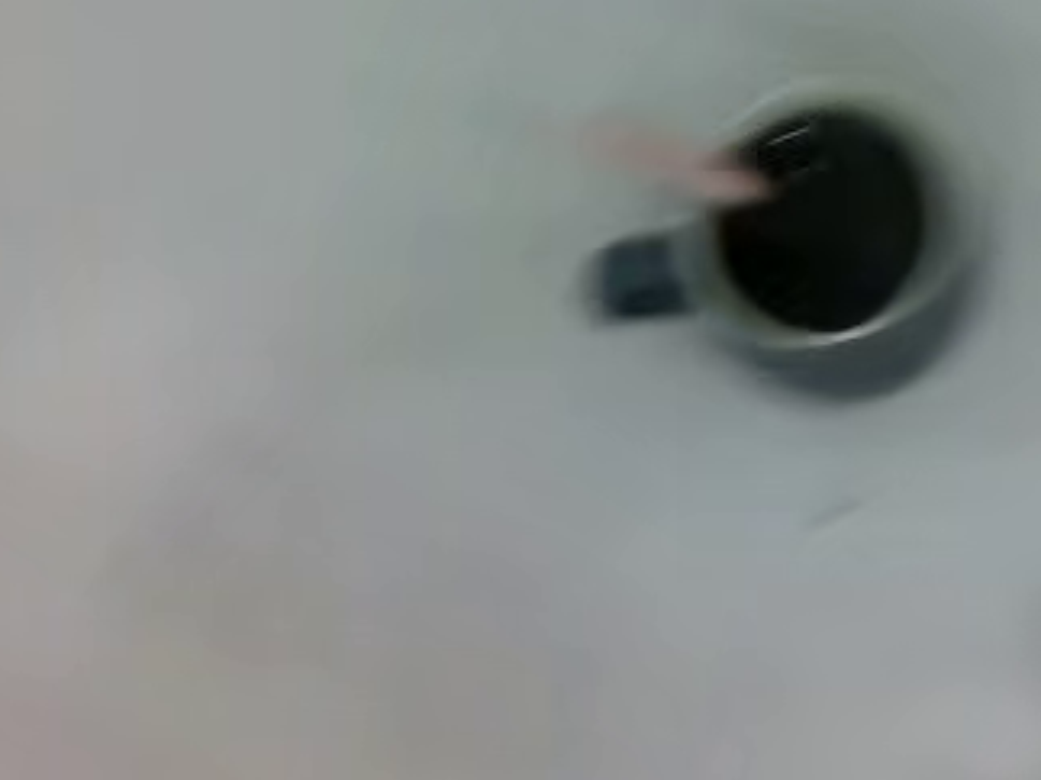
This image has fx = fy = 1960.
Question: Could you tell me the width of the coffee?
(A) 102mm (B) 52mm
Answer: B

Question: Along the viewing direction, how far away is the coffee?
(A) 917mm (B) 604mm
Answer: B

